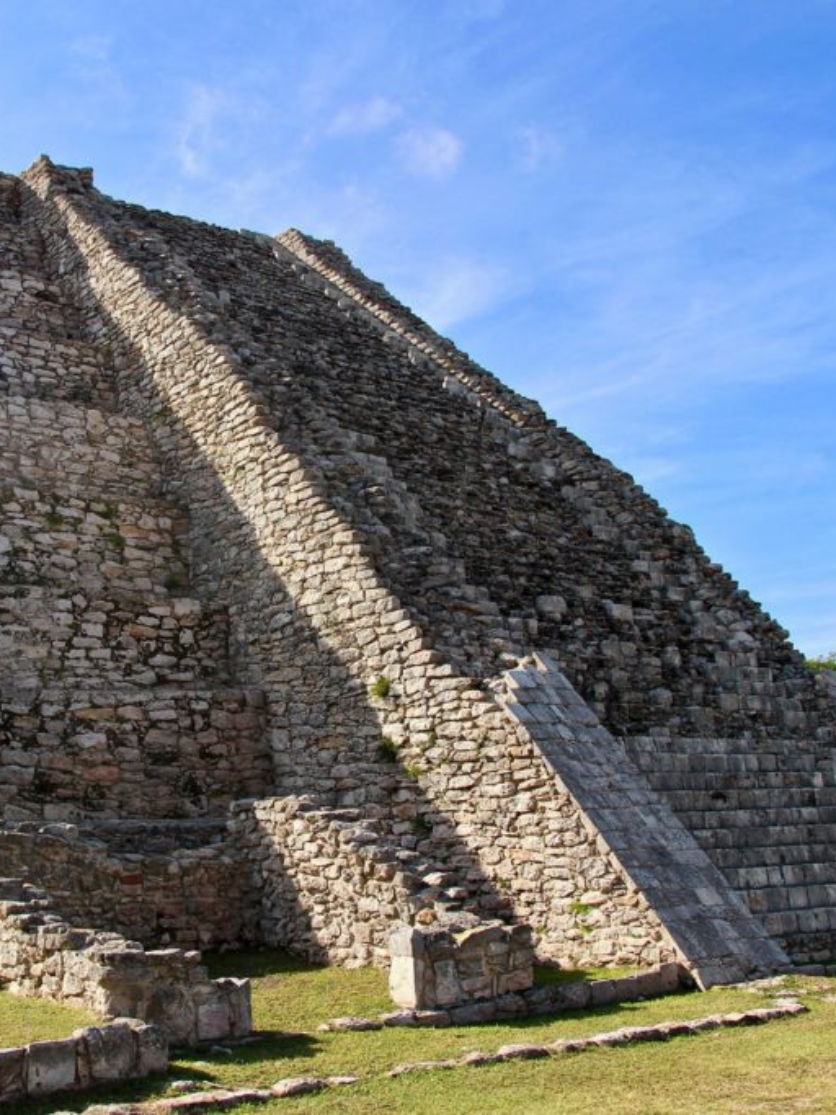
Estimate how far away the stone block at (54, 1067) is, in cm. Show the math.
Endpoints: (50, 1041), (50, 1093)
Real size ≈ 26.6 cm
Size in pixels = 1093 - 1041 = 52 px
Focal length ≈ 1240 px
Depth = focal length * real size / size in pixels = 1240 * 26.6 / 52 = 634.3 cm
